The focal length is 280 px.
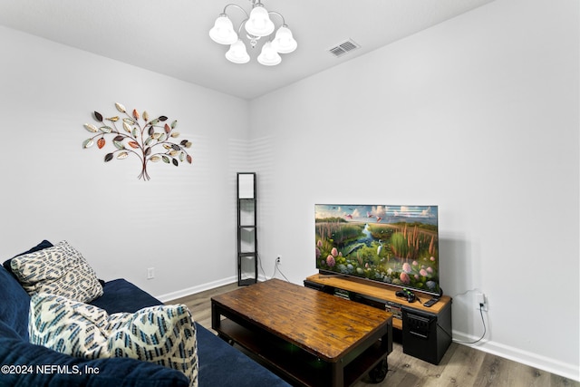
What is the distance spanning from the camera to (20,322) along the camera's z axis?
1.25m

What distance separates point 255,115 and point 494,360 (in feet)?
12.1

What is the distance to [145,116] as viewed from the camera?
306 centimetres

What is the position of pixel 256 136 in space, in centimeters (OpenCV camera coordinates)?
(-48, -83, 400)

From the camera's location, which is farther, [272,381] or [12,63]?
[12,63]

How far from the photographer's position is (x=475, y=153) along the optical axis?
2.17 m

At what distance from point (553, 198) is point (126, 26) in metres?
3.49

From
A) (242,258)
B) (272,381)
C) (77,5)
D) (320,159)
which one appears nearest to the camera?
(272,381)

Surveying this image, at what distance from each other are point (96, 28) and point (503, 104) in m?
3.31

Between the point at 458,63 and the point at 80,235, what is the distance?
12.1 ft

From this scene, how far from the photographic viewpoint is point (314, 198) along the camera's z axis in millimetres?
3305

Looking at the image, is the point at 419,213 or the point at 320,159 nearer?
the point at 419,213

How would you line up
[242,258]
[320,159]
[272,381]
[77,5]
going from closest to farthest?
1. [272,381]
2. [77,5]
3. [320,159]
4. [242,258]

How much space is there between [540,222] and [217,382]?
226cm

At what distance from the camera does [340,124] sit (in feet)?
9.96

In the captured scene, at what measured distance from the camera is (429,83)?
241 cm

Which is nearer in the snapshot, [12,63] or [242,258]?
[12,63]

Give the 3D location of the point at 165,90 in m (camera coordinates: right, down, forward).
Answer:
(-1.46, -1.21, 3.24)

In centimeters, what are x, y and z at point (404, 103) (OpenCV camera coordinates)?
(106, -83, 255)

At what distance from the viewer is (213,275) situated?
12.0 feet

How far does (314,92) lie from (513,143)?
79.3 inches

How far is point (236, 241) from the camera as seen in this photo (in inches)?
155

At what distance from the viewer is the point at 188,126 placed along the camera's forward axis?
3424 mm
